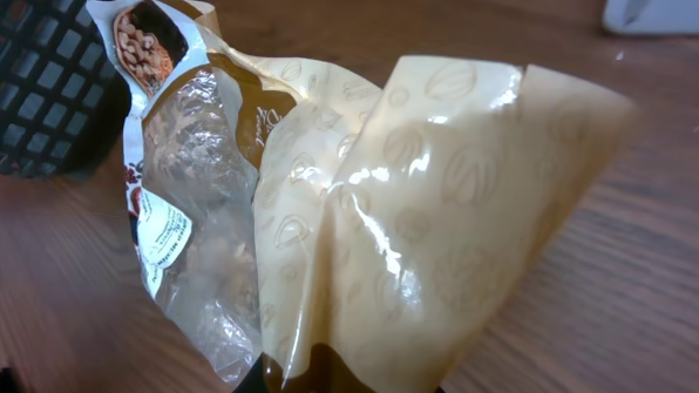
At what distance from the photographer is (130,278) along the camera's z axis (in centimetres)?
39.2

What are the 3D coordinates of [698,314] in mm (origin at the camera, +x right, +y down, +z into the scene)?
(189, 64, 206)

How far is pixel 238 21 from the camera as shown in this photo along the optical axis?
42.4 cm

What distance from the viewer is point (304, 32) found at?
0.378 meters

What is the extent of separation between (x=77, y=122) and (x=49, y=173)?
2.92 inches

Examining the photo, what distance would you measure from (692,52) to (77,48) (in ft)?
1.682

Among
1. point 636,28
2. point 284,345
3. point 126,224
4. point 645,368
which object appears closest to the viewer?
point 284,345

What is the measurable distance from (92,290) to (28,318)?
11.4 centimetres

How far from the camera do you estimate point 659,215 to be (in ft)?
0.734

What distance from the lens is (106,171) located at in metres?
0.454

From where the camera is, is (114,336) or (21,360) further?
(21,360)

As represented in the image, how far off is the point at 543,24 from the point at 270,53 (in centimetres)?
25.1

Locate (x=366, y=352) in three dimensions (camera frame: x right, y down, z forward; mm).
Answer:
(3, 29, 70)

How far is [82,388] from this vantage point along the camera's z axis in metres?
0.381

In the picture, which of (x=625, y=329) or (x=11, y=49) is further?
(x=11, y=49)

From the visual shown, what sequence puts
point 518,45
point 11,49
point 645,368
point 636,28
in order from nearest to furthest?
point 645,368, point 636,28, point 518,45, point 11,49

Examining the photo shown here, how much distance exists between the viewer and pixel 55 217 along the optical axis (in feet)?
1.563

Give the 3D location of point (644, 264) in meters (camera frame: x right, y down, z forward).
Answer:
(0.171, 0.040, 0.221)

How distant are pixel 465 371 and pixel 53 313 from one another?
45.5cm

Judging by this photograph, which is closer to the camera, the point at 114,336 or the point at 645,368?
the point at 645,368

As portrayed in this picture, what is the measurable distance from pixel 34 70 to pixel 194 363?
12.40 inches

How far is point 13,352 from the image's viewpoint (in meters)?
0.443

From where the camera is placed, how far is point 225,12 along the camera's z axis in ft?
1.434
